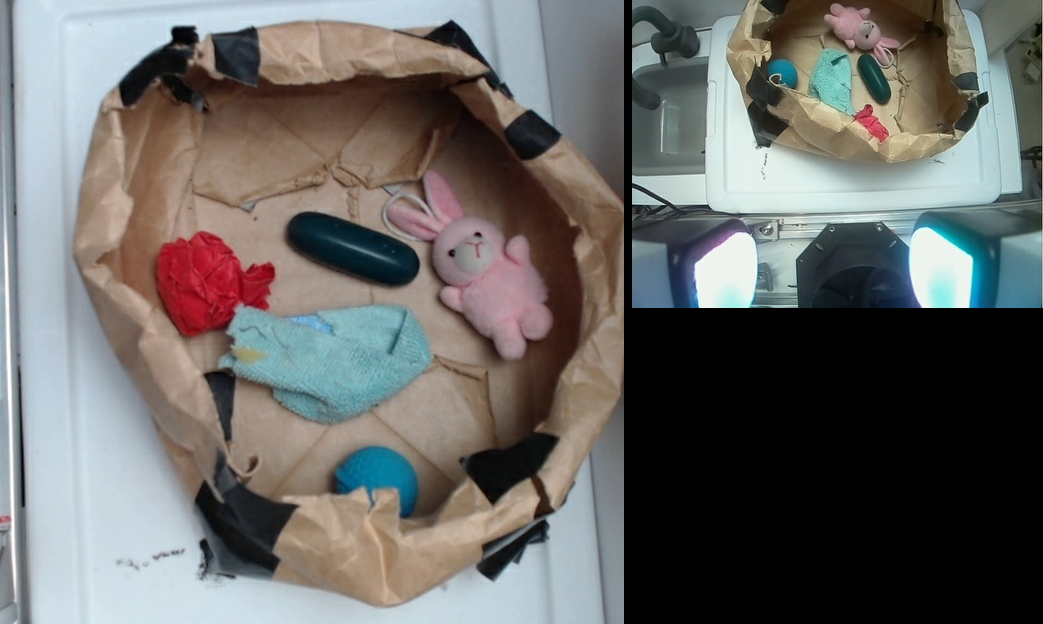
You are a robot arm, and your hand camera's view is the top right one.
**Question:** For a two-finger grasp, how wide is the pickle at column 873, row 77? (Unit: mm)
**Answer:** 27mm

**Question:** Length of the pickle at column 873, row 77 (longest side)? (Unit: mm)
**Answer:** 73mm

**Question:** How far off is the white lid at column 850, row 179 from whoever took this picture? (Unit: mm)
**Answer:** 289mm

